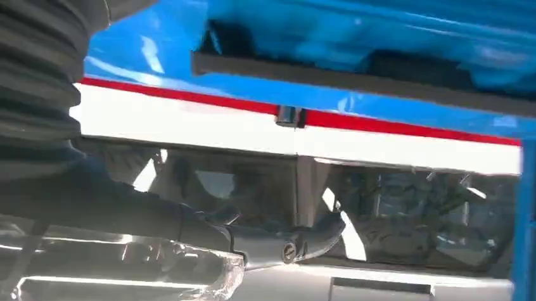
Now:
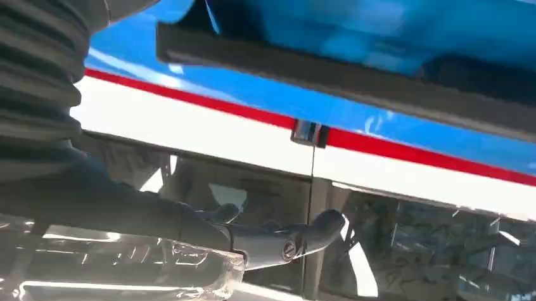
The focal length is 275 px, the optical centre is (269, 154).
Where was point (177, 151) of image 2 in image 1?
[170, 144]
